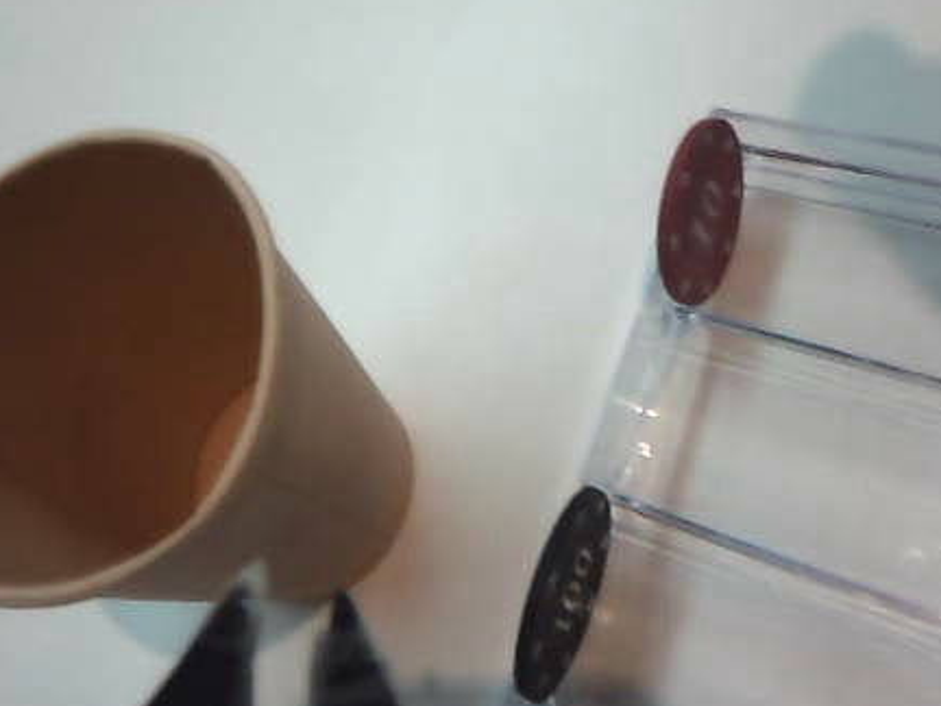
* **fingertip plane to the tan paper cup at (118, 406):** 101 millimetres
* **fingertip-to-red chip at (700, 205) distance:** 133 millimetres
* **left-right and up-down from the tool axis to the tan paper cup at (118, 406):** left 48 millimetres, down 54 millimetres
